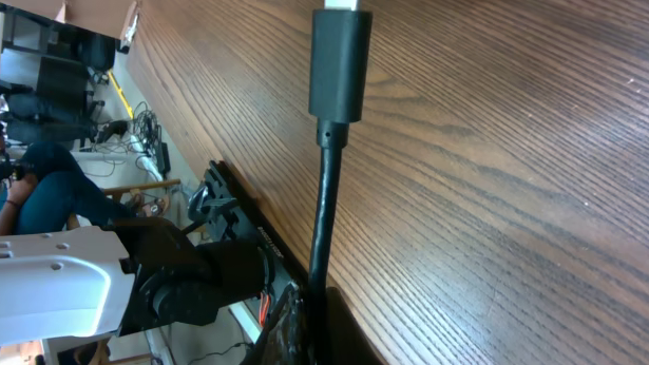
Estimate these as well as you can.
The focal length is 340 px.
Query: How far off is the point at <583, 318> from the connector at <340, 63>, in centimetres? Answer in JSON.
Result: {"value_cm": 22.8}
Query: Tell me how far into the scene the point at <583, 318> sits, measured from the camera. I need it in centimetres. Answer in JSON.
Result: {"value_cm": 20.8}
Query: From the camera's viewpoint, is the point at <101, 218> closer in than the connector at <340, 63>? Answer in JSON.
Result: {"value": false}
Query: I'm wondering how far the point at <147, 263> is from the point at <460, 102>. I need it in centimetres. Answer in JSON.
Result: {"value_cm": 25.6}
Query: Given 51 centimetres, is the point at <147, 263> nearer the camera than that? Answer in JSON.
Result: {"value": true}
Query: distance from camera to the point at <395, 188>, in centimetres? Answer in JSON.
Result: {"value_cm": 29.0}
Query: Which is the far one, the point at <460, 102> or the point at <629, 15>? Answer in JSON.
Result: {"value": "point at <460, 102>"}
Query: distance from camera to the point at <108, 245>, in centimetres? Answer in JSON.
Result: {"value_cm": 24.0}
